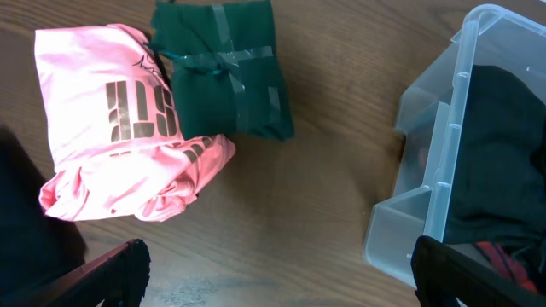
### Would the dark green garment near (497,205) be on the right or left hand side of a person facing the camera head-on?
left

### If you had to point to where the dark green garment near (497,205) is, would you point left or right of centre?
right

